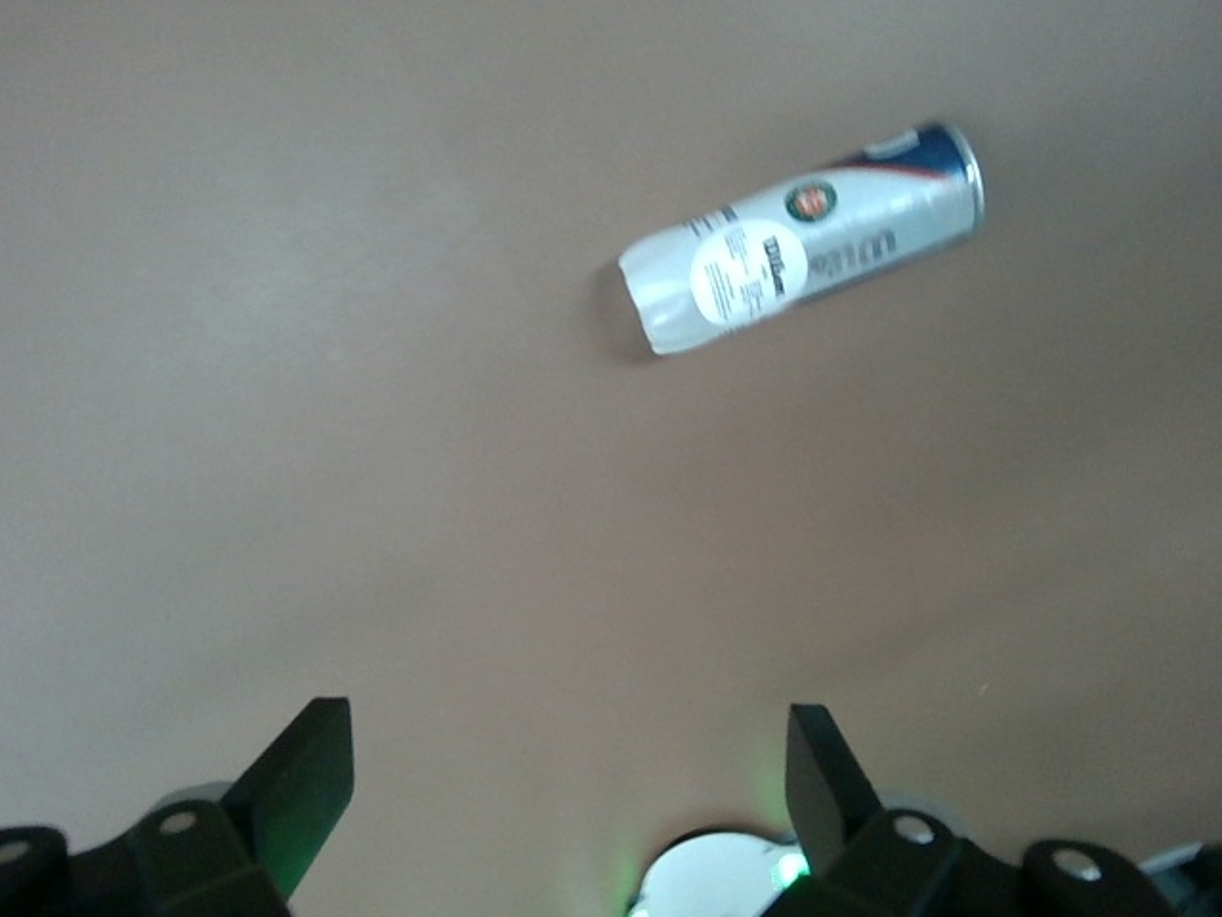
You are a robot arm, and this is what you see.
Any idea how wide the ball can is?
(1) 29.1 cm
(2) 14.2 cm
(3) 59.7 cm
(4) 6.9 cm

(4) 6.9 cm

The ball can: how long?
(1) 37.2 cm
(2) 21.2 cm

(2) 21.2 cm

Give the depth of the ball can relative to the camera.
(1) 43.1 cm
(2) 72.5 cm
(3) 15.2 cm
(4) 25.6 cm

(1) 43.1 cm

